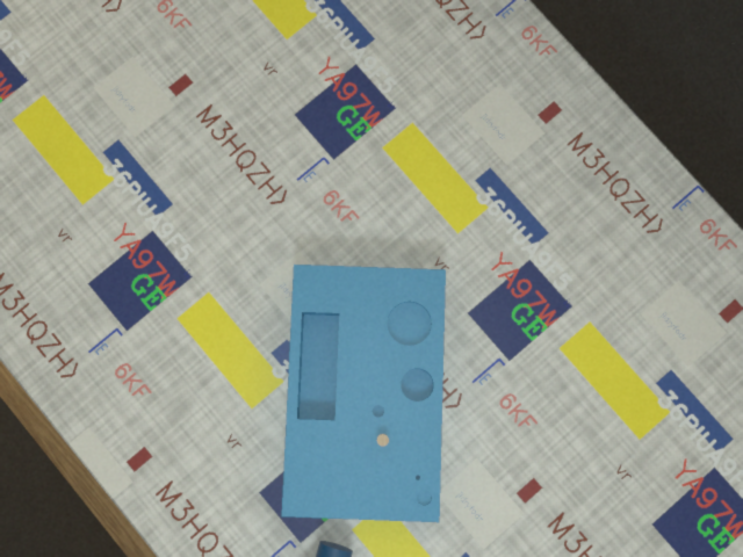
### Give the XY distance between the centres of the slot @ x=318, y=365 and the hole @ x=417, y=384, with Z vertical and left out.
0.087 m

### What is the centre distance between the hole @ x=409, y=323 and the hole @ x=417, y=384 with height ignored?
0.053 m

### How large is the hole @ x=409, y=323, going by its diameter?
0.039 m

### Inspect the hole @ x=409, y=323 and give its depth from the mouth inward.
0.006 m

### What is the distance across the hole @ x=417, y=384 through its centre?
0.028 m

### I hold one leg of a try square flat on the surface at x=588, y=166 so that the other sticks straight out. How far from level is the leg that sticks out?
90 deg

